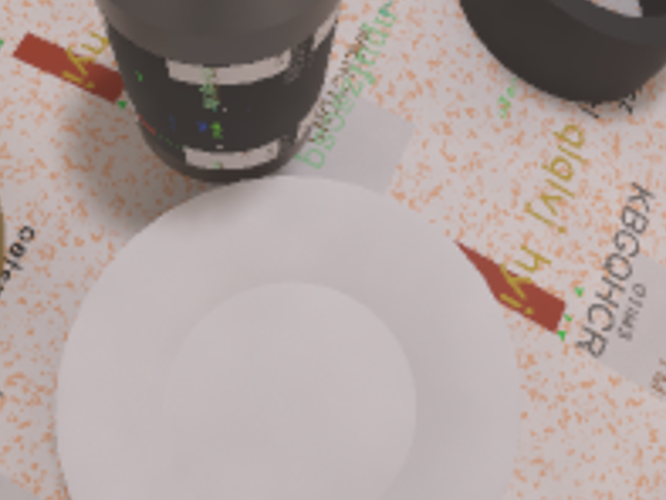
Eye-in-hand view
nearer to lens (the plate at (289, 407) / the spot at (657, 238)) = plate at (289, 407)
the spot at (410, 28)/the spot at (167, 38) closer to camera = spot at (167, 38)
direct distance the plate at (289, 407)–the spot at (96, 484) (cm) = 6.5
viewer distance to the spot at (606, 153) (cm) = 26.9
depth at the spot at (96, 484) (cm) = 20.5
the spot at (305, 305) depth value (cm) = 23.6
